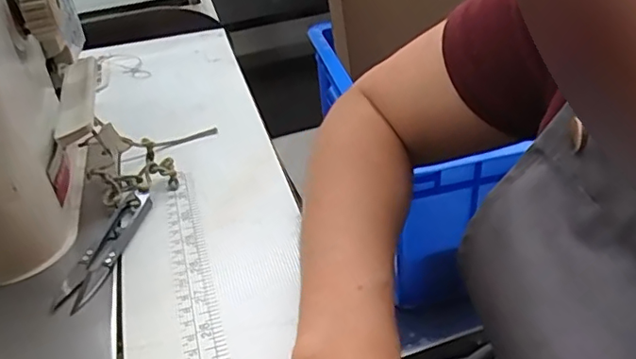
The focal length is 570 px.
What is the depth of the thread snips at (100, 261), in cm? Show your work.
Edges: (141, 193), (53, 313)
True span ~ 9.5 cm
Span in the image = sqrt((141 - 53)**2 + (313 - 193)**2) = 149 px
Distance = focal length * true span / span in the image = 570 * 9.5 / 149 = 36.3 cm
